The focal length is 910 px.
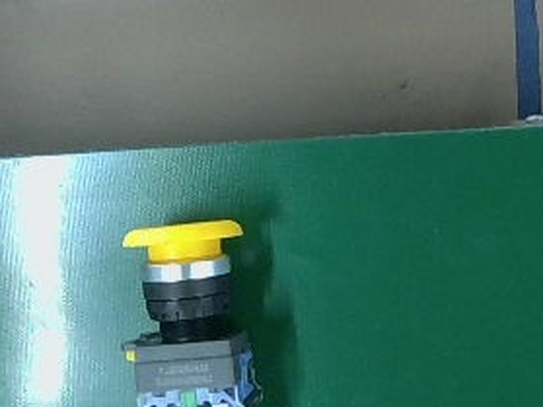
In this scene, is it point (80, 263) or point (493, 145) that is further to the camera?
point (80, 263)

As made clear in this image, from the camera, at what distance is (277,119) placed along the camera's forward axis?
40.1 cm

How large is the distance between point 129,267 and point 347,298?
3.12 inches

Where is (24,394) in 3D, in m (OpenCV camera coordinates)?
(-0.087, 0.068, 0.340)

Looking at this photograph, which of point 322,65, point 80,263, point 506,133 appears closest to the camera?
point 506,133

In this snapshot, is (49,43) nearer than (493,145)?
No

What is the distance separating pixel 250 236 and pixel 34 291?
0.081m

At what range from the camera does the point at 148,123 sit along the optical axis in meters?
0.412

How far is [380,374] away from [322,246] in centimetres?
5.0

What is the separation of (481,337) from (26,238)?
0.168 m

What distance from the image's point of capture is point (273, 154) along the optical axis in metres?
0.329

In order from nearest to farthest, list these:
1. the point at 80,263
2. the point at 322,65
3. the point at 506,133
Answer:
the point at 506,133 < the point at 80,263 < the point at 322,65

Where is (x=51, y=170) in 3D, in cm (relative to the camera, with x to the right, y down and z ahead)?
(-7.9, -1.2, 34.4)

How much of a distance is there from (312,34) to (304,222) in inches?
4.38

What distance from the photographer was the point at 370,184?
322mm

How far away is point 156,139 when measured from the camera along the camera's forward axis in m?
0.411

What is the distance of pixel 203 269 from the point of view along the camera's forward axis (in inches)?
12.32

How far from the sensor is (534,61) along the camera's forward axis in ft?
1.252

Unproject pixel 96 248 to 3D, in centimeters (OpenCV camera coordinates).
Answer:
(-6.2, 1.6, 33.9)

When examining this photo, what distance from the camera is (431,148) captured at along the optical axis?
31.8cm

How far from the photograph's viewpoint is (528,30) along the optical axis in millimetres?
383
